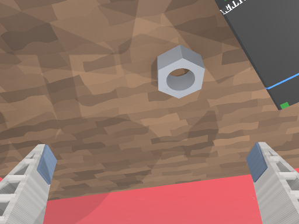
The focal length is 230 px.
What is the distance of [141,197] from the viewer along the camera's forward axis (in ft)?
0.947

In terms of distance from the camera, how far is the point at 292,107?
0.556 ft

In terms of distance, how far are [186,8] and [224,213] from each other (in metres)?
0.314

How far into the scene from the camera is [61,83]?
14.9cm

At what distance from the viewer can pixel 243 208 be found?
1.062 ft

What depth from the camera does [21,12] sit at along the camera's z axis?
0.115 m

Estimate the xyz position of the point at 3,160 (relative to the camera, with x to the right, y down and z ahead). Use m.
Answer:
(-0.140, 0.047, 0.218)

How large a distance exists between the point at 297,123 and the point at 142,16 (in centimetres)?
15.0

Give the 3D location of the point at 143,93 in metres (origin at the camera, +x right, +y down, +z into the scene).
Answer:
(-0.004, -0.013, 0.157)

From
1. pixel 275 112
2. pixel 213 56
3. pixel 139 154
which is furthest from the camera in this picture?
pixel 139 154

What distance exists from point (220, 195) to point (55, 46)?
0.256 m

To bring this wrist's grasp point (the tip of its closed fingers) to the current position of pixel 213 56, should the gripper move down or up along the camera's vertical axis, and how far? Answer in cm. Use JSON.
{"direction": "up", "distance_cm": 5.4}

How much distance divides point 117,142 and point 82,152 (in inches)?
1.43

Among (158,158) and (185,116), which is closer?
(185,116)

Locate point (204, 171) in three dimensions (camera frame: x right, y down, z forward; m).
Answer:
(0.058, 0.063, 0.241)

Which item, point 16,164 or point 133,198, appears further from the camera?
point 133,198

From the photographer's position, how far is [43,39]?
0.412 ft

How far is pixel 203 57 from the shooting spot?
136 mm

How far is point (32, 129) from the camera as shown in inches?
7.21

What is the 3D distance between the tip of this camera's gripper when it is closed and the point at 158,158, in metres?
0.100

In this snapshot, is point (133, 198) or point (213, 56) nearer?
point (213, 56)

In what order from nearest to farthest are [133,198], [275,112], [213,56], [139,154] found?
[213,56], [275,112], [139,154], [133,198]

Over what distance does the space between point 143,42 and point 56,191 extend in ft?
0.732

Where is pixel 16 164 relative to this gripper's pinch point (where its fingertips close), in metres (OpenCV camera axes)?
(-0.132, 0.030, 0.100)

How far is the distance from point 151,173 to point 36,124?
122mm

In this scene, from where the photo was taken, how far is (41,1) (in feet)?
0.363

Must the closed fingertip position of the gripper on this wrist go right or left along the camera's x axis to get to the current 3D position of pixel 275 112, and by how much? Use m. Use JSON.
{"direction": "right", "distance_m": 0.094}
